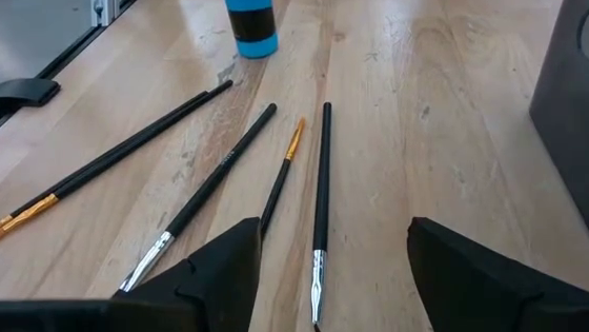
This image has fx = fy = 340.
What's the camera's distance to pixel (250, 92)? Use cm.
That's 23.9 cm.
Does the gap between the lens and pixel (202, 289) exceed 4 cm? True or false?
True.
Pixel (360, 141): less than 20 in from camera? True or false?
True.
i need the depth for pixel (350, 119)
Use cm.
About 20.7 cm from the camera.
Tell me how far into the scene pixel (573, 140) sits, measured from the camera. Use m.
It's 0.149 m away.
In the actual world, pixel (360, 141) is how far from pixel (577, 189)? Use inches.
~4.1 in
